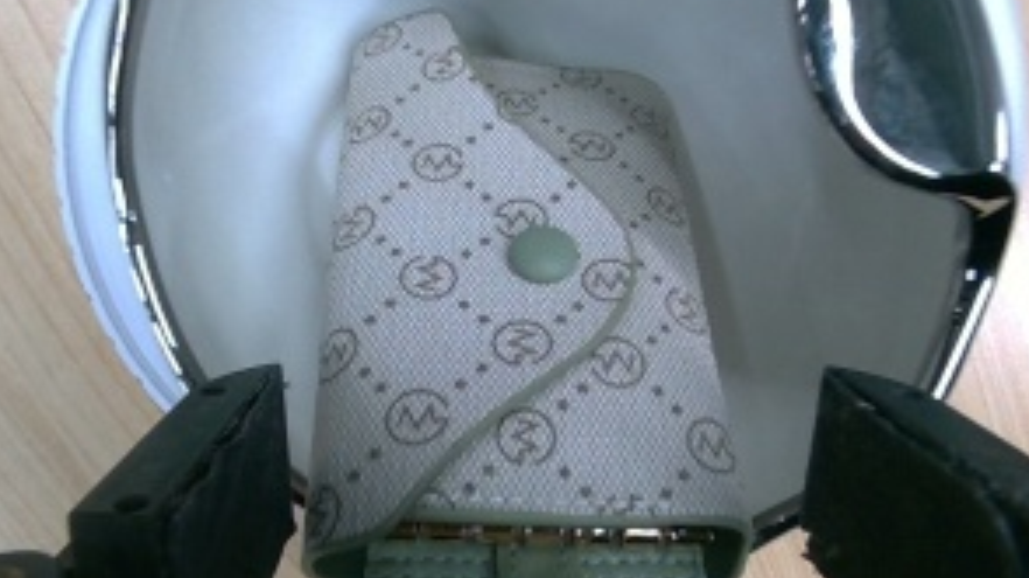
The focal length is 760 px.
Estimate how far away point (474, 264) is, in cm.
10.4
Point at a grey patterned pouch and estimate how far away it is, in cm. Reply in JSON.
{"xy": [526, 485], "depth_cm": 8.8}
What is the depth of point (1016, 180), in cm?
9.2
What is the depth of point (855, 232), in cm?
12.0
